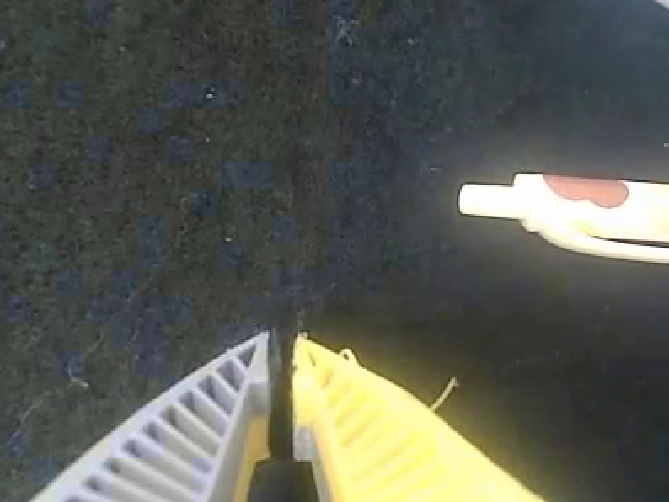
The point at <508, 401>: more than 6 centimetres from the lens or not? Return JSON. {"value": true}
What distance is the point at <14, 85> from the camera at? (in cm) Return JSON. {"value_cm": 14.9}
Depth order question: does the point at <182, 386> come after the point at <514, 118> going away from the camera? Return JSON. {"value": false}
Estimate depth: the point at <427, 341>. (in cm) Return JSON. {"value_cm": 14.3}
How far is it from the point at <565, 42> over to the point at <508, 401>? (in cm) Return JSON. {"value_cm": 7.1}
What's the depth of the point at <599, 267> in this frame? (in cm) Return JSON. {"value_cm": 14.5}
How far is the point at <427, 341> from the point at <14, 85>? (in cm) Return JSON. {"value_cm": 9.3}
